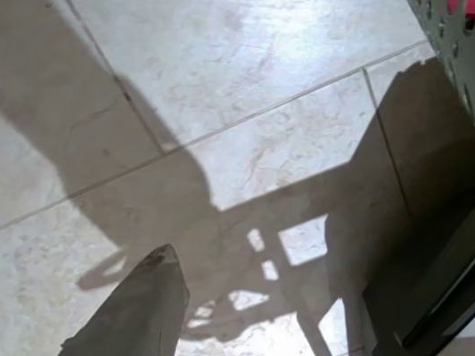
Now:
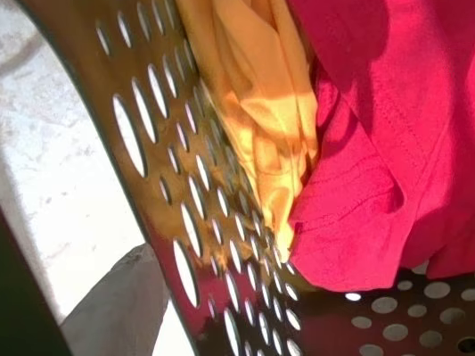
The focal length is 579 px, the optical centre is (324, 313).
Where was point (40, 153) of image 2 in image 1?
out of view
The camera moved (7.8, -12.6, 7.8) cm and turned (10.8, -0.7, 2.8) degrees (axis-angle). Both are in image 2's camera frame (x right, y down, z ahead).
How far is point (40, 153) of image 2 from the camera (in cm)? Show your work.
In image 1: out of view, so can't triangulate
Estimated depth ≈ 40.5 cm
